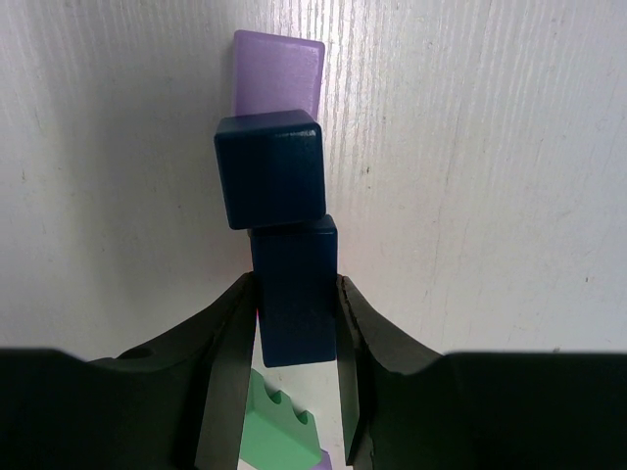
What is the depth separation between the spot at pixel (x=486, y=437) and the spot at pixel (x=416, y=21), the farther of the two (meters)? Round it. approximately 0.12 m
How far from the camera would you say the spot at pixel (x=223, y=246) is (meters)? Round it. approximately 0.18 m
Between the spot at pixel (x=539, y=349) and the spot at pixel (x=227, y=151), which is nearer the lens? the spot at pixel (x=227, y=151)
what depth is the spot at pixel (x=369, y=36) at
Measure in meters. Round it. approximately 0.15 m
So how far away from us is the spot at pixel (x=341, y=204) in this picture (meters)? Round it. approximately 0.18 m
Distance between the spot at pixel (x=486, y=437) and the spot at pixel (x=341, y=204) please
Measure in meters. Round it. approximately 0.15 m
